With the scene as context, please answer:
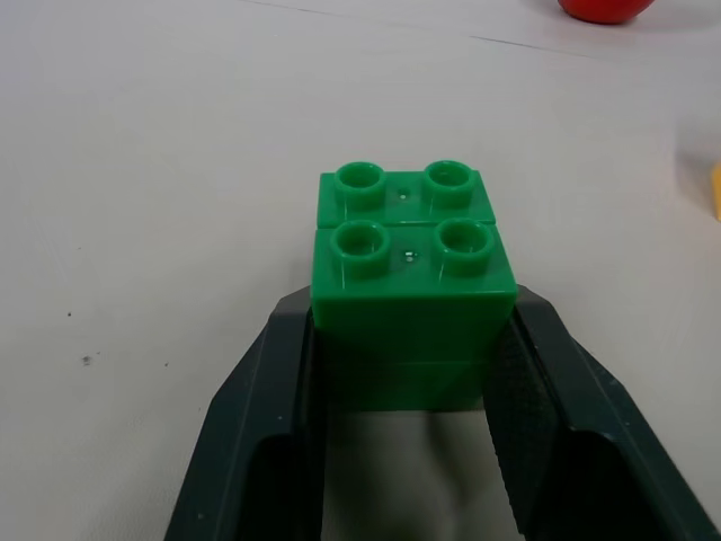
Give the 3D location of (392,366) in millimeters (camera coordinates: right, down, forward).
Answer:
(6, 18, 85)

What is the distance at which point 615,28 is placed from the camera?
0.960 feet

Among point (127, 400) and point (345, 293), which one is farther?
point (127, 400)

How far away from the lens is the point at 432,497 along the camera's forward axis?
83mm

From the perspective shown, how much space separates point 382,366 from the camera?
0.277ft

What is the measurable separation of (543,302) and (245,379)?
0.167ft

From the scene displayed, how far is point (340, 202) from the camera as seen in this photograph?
0.290ft

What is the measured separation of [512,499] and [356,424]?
32mm

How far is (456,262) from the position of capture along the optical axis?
2.80 inches

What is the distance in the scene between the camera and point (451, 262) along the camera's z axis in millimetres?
71

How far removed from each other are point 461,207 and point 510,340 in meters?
0.03

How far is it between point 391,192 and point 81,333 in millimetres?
84

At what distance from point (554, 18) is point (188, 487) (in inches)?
13.89

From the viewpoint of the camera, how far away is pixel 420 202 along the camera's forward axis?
0.09 m

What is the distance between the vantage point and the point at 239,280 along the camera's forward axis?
120 mm

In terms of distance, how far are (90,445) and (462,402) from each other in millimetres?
77

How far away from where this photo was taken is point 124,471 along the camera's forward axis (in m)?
0.09

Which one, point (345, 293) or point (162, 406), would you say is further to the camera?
point (162, 406)

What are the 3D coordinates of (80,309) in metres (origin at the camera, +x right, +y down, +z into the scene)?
(-0.072, 0.010, 0.114)

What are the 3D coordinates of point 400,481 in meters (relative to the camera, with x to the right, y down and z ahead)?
(0.007, 0.040, 0.084)
